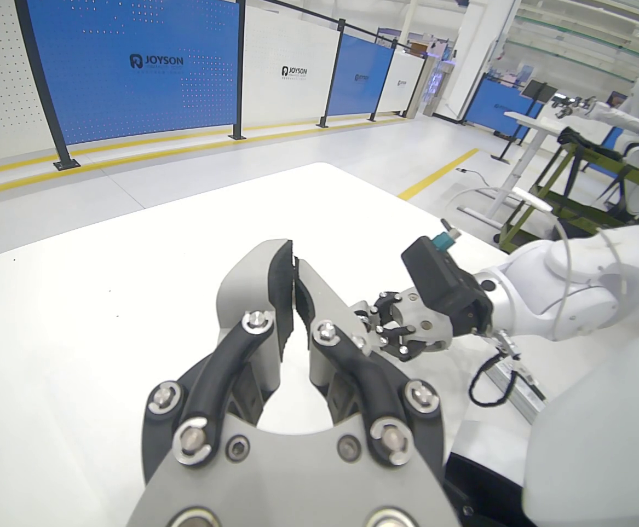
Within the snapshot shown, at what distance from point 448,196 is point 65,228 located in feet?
9.61

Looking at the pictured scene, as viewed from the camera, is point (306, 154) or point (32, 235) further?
point (306, 154)

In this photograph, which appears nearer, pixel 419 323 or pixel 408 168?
pixel 419 323

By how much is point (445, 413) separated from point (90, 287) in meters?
0.48

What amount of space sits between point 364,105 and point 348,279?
175.02 inches

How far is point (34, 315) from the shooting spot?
10.84 inches

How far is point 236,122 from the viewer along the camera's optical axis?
247.4 centimetres

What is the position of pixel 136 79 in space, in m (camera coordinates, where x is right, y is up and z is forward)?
(-1.250, 1.266, 1.635)

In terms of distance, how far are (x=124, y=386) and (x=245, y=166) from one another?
6.794 feet

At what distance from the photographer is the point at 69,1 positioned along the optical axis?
3.761ft

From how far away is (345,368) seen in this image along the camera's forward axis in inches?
2.98

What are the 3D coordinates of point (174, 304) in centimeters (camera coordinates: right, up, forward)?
(-19.4, -5.5, 33.8)

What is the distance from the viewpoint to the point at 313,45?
2.73 metres

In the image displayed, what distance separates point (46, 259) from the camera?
0.34 metres

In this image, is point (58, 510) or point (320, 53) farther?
point (320, 53)

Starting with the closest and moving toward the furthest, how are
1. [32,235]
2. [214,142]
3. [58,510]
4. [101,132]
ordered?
1. [58,510]
2. [32,235]
3. [101,132]
4. [214,142]

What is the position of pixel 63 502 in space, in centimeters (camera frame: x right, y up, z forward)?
(-20.9, -19.7, 17.4)

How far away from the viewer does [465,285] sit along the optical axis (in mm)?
213

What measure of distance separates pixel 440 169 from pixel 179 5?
9.505ft

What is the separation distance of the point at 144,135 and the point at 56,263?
6.905 ft

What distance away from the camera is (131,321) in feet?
1.00

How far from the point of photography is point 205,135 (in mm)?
2321

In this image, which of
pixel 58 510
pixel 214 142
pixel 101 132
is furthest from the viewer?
pixel 214 142
